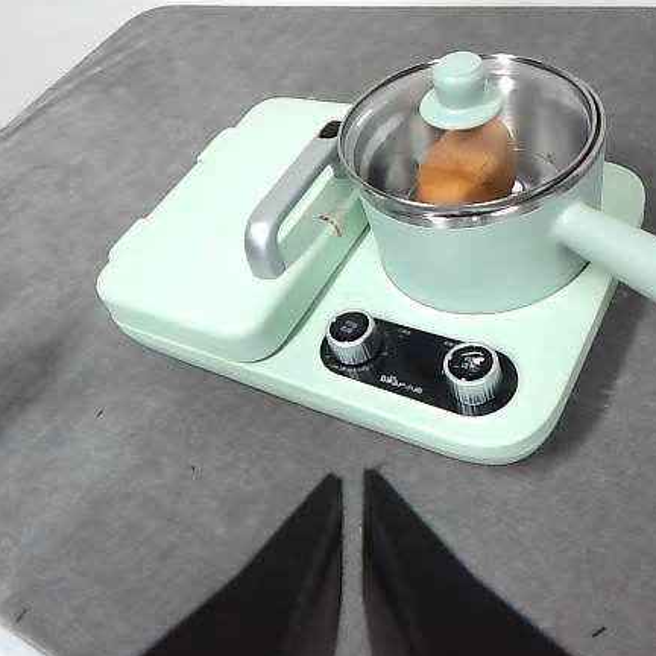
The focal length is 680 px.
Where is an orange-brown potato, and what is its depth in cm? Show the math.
Position in the image: (469, 166)
Edge pixels: (420, 167), (515, 157)
Apparent size = √((515 - 420)² + (167 - 157)²) = 96 px
Physical size ≈ 5.8 cm
Distance from the camera = focal length × physical size / apparent size = 680 × 5.8 / 96 = 41.1 cm
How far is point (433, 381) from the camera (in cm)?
42.2
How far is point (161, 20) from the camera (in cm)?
102.6
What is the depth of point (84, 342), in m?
0.62
